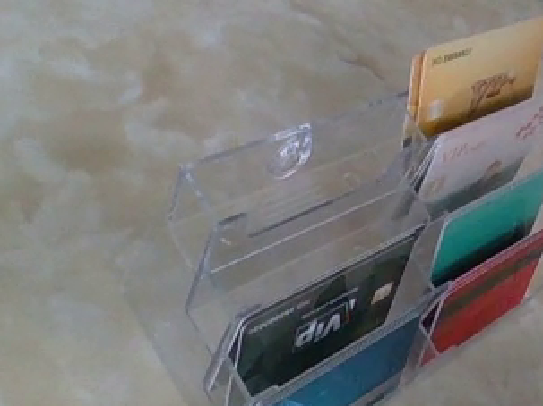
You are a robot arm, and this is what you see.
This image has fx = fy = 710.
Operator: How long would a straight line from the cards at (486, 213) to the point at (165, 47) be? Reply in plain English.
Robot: Somewhere around 18.5cm.
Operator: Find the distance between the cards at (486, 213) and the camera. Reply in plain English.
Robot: Around 30.8cm.
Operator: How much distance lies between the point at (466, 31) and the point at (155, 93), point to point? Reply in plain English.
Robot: 24.1cm or so.
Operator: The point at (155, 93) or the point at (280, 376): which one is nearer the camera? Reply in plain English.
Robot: Should be the point at (280, 376).
